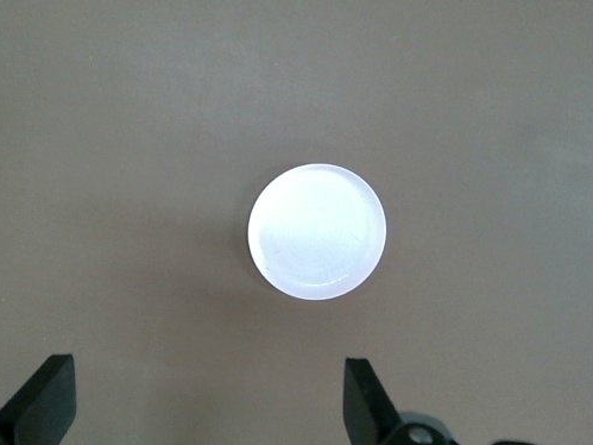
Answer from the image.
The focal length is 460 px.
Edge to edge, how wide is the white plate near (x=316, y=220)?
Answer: 0.182 m
